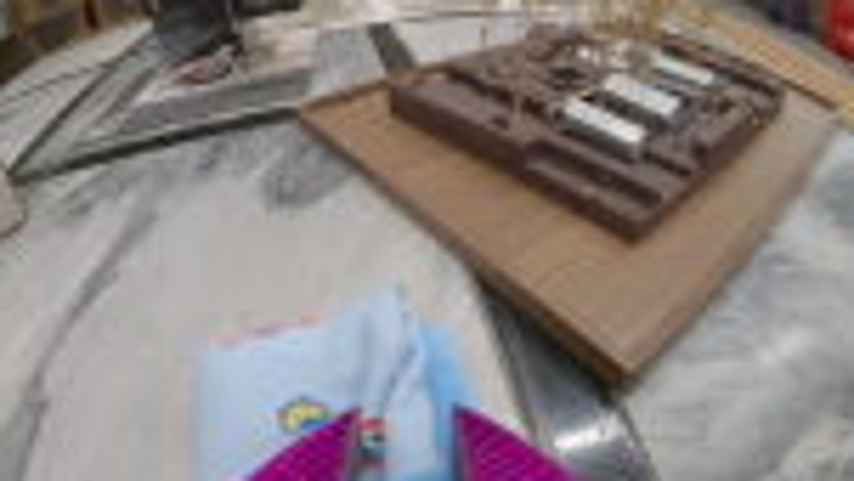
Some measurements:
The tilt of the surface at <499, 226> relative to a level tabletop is 1°.
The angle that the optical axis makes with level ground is 39°.
